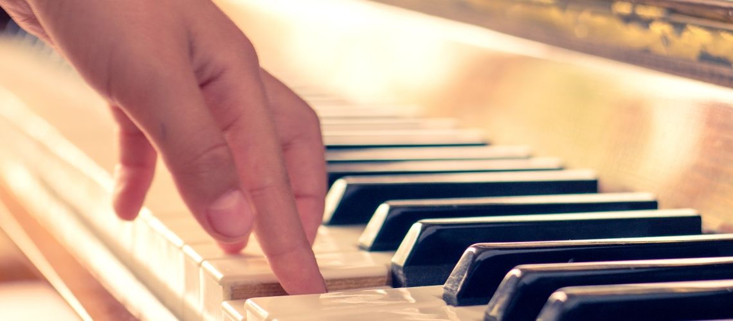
- I need to know if the black key at <460, 234> is closer than 77 cm to the camera.
a) Yes
b) No
- a
- How far is it from the black key at <460, 234> over to the point at <661, 268>?
a) 4 cm
b) 7 cm
- b
- Find the distance between the point at <661, 268> and the camera.
a) 21 cm
b) 51 cm
c) 32 cm
d) 13 cm
- c
- What is the Euclidean distance between the point at <193, 157> and the point at <246, 155>?
a) 1 cm
b) 6 cm
c) 3 cm
- c
